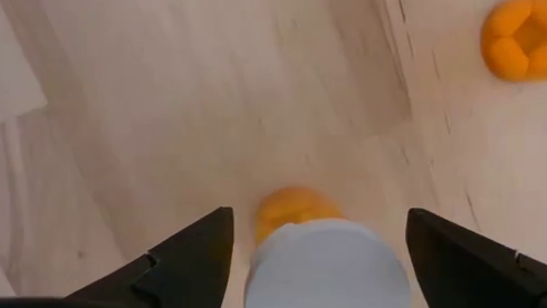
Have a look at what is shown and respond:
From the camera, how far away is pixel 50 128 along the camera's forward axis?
146 millimetres

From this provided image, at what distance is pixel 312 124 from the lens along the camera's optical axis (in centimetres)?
15.5

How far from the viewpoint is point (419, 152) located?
160mm

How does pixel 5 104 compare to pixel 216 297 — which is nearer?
pixel 216 297

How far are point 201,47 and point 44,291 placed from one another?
4.73 inches

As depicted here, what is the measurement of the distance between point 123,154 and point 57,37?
0.167ft

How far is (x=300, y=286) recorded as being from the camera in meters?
0.090

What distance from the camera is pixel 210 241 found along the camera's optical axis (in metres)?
0.083

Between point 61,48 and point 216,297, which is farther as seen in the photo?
point 61,48

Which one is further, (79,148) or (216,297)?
(79,148)

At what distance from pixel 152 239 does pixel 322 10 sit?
11.9 cm

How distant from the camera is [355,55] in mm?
153

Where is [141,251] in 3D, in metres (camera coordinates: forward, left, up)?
(0.154, 0.055, -0.041)

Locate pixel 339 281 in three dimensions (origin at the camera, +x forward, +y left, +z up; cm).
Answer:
(9.1, -1.7, -3.2)

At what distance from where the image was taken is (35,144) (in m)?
0.146

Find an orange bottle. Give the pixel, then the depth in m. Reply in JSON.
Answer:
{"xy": [324, 278], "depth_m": 0.090}

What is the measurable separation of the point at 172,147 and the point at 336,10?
0.089m

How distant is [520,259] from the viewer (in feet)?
0.229
